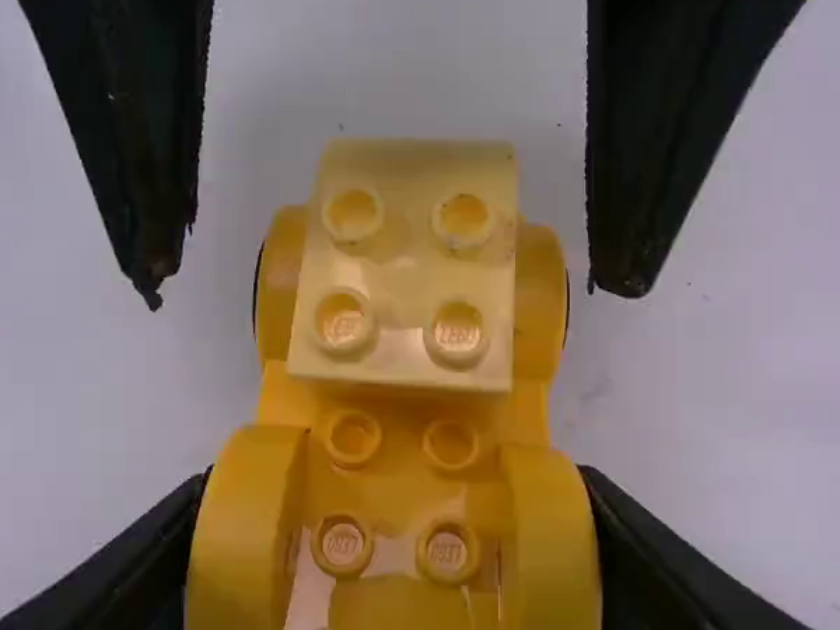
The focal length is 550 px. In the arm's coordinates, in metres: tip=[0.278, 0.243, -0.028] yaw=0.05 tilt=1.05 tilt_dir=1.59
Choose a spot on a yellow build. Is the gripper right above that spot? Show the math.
Yellow build: pixel (396, 493)
Where the gripper would land: (397, 501)
Offset right in the image: about -0.001 m
Offset up in the image: about -0.002 m
Image right, in the arm's axes = (cos(yaw), sin(yaw)) = (cos(0.05), sin(0.05)) = (0.999, 0.050)
Image up, in the arm's axes = (-sin(yaw), cos(yaw)) = (-0.050, 0.999)
Move = offset right * image right + offset up * image up = -0.001 * (0.999, 0.050) + (-0.002) * (-0.050, 0.999) = (-0.001, -0.002) m
New position = tip + move = (0.278, 0.243) + (-0.001, -0.002) = (0.277, 0.241) m
Length of the move = sqrt((-0.001)^2 + (-0.002)^2) = 0.002 m
Lined up (within 0.02 m)? 0.002 < 0.02, so yes
